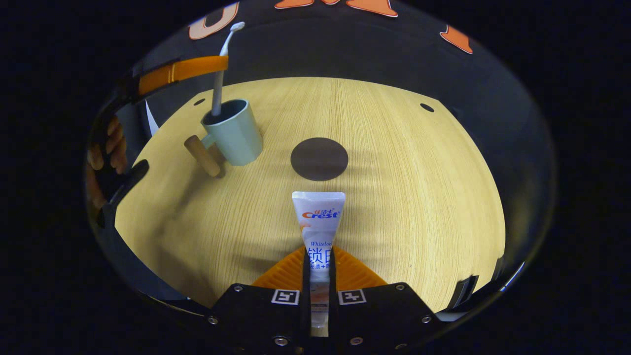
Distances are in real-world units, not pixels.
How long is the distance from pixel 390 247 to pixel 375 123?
0.268m

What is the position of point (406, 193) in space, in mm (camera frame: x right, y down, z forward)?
(133, 19, 207)

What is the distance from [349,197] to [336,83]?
0.450m

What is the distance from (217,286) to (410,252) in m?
0.263

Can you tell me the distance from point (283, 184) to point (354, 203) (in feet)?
0.330

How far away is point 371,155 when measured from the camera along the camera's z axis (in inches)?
9.66

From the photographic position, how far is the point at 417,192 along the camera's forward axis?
0.207 m

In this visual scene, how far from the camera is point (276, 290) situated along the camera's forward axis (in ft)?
0.220

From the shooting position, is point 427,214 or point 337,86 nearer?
point 427,214

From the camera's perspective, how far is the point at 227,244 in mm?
172

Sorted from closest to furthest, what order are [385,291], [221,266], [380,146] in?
[385,291] < [221,266] < [380,146]

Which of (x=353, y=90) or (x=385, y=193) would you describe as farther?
(x=353, y=90)

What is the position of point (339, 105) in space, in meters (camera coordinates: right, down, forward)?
(0.056, -0.208, 0.339)

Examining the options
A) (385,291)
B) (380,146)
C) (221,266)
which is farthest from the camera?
(380,146)

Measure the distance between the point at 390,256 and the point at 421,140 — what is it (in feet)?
0.864

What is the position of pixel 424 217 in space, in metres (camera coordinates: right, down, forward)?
(0.155, 0.058, 0.185)

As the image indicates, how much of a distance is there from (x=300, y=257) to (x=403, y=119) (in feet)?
1.229

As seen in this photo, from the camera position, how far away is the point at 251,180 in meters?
0.224

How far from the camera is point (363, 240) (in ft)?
0.574

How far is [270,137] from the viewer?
0.272 meters

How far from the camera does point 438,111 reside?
1.153 ft

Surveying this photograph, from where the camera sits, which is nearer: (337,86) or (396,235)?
(396,235)

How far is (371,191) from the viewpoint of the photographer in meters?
0.210
